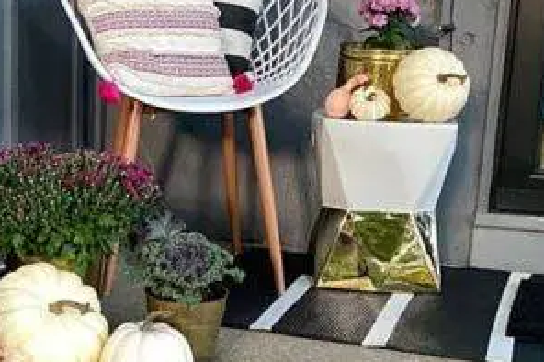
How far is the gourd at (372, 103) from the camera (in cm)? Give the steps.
Edges: (349, 103), (391, 103)
Actual span: about 11.1 cm
Apparent span = 391 - 349 = 42 px
Focal length: about 1200 px
Distance from the camera = focal length * actual span / apparent span = 1200 * 11.1 / 42 = 317.1 cm
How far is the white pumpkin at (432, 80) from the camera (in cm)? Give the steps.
Edges: (393, 85), (470, 85)
Actual span: about 20.5 cm
Apparent span = 470 - 393 = 77 px
Distance from the camera = focal length * actual span / apparent span = 1200 * 20.5 / 77 = 319.5 cm
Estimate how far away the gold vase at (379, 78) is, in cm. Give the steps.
Edges: (388, 48), (388, 119)
Actual span: about 19.3 cm
Apparent span = 119 - 48 = 71 px
Distance from the camera = focal length * actual span / apparent span = 1200 * 19.3 / 71 = 326.2 cm
